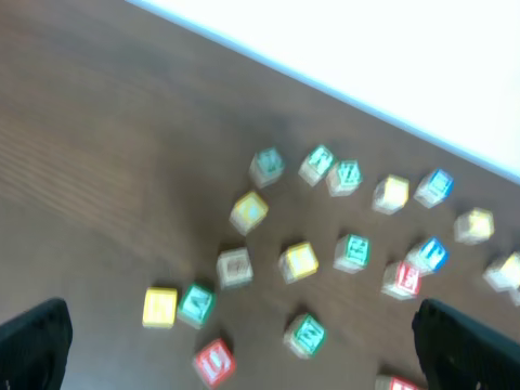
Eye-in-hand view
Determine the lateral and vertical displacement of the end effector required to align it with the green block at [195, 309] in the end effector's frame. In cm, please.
left: 4.4, down: 18.7
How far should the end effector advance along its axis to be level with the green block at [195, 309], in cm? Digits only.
19.7
